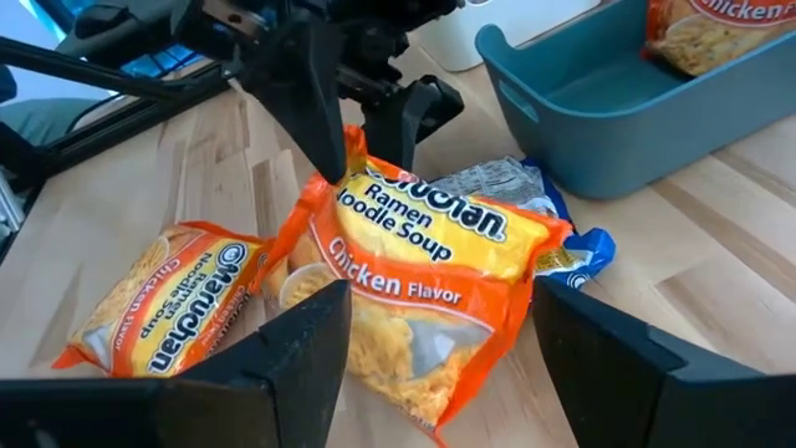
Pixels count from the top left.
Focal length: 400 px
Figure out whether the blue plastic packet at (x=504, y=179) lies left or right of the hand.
Right
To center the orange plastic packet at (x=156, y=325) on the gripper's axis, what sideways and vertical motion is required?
Left by 7 inches and down by 4 inches
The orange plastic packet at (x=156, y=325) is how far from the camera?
Approximately 10 inches
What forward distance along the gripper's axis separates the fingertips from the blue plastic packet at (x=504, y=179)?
Approximately 6 inches
